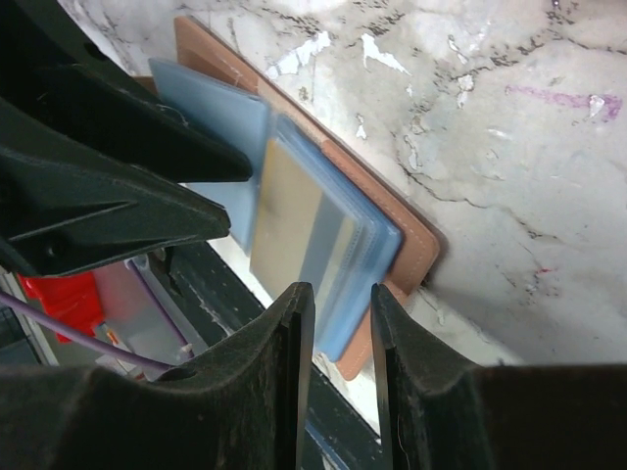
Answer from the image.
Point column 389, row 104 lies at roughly 132mm from the camera.
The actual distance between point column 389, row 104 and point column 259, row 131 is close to 70mm.
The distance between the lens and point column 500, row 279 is 125mm.
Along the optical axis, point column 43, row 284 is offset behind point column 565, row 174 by 604mm.
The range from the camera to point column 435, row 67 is 115mm.
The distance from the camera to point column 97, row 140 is 200mm.
